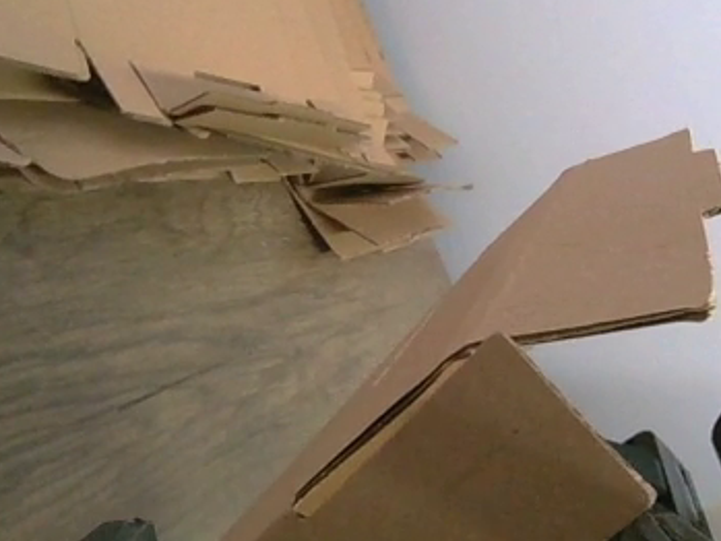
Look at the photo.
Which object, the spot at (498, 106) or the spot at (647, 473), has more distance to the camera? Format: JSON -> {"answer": "spot at (498, 106)"}
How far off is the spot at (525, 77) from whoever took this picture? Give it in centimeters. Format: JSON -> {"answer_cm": 72.4}
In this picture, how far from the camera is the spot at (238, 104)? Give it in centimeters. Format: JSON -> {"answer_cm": 38.2}
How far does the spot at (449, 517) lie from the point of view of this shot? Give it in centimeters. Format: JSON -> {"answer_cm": 11.2}
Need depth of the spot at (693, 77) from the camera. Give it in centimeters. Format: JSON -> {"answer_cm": 66.7}
